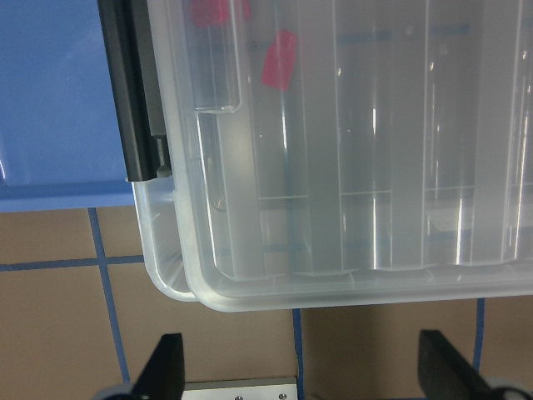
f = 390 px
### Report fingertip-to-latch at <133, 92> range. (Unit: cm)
About 19.5cm.

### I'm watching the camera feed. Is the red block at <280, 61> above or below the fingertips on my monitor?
In the camera image, the red block at <280, 61> is above the fingertips.

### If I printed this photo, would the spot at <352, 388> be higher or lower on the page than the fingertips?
The spot at <352, 388> is lower in the photo.

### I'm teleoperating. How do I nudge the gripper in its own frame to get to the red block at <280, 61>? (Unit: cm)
0.5cm to the left, 14.3cm up and 12.9cm forward in the hand's frame.

